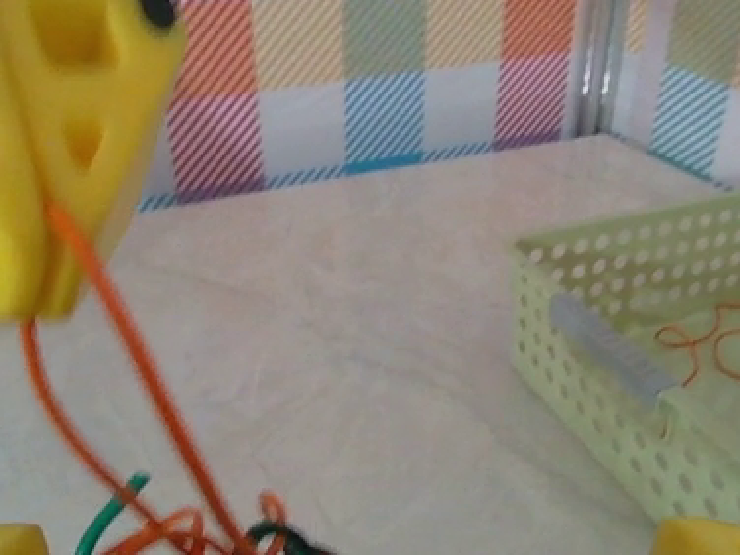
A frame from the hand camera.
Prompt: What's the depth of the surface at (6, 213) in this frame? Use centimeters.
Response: 7.5

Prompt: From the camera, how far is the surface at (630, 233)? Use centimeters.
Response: 45.8

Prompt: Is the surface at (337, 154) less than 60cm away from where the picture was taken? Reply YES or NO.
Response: NO

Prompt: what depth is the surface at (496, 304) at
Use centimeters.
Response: 52.8

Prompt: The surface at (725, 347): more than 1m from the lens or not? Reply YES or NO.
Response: NO

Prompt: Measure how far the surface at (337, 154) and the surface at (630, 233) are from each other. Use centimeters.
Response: 38.6

